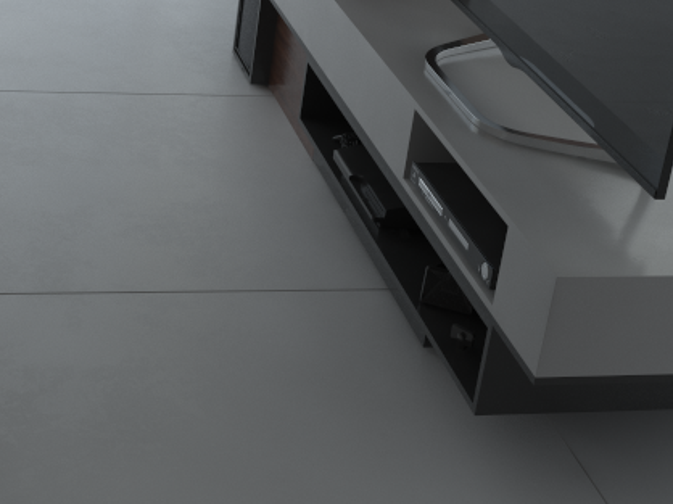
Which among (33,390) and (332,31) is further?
(332,31)

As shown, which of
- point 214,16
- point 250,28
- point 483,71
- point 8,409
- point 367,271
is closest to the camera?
point 8,409

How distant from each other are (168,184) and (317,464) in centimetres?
109

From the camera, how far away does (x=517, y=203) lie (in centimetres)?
254

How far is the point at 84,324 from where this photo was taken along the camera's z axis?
2.92m

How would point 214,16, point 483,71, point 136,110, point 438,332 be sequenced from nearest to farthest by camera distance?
point 438,332 < point 483,71 < point 136,110 < point 214,16

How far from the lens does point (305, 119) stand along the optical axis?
3.66m

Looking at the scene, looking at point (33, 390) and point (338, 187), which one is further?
point (338, 187)

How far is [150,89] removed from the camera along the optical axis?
4.02 m

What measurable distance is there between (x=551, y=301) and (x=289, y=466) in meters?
0.60

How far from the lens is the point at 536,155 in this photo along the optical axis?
2734mm

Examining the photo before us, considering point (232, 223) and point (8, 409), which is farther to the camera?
point (232, 223)

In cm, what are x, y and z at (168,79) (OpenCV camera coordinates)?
(-49, -49, 410)

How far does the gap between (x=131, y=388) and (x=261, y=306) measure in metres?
0.43

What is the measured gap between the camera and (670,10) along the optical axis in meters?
2.35

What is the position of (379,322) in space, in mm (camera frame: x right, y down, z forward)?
(88, 146, 3104)

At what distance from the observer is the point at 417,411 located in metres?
2.85

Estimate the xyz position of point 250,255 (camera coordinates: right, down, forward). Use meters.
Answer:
(-0.20, 0.01, 3.27)

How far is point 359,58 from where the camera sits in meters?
3.20

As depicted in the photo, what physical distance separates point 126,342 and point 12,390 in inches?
11.1

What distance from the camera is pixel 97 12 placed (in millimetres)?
4508

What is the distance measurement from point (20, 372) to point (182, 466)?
0.39 m

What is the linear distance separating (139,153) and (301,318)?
813 mm
